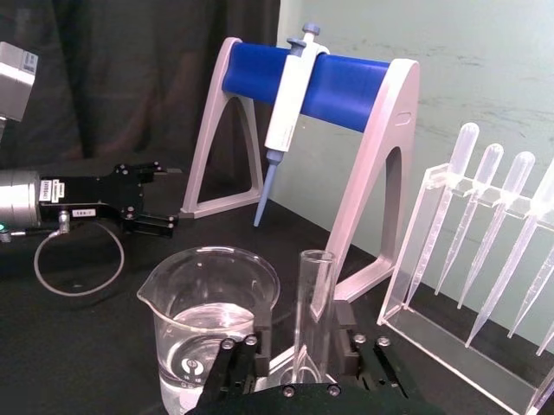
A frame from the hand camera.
(1) Is the surface at (176, 300) at less than 0.1 m from the camera? (Y/N)
Solution: N
(2) Estimate how far from the lens the surface at (521, 238) is. Answer in metres.
Solution: 0.279 m
(3) Let me know the depth of the surface at (189, 259). Answer in metres.
Solution: 0.271 m
(4) Tell me how far it is between the surface at (189, 259) and the surface at (521, 238). Answer in metres.
Solution: 0.273 m
